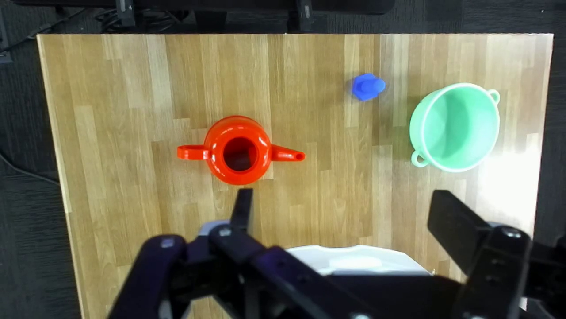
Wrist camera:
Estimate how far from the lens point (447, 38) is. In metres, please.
That's 0.600 metres.
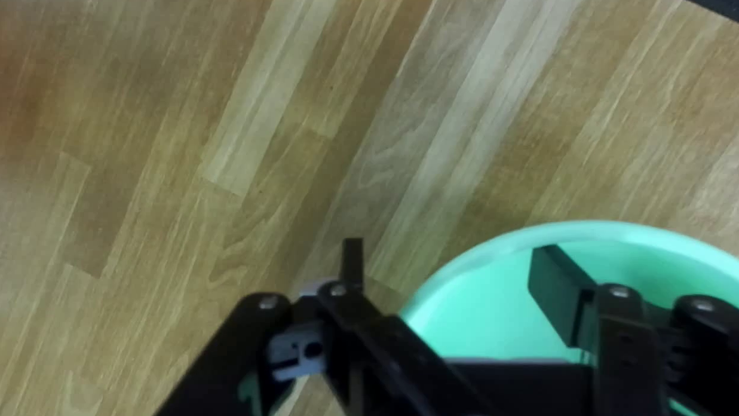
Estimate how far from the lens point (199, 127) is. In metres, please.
That's 0.218 metres.
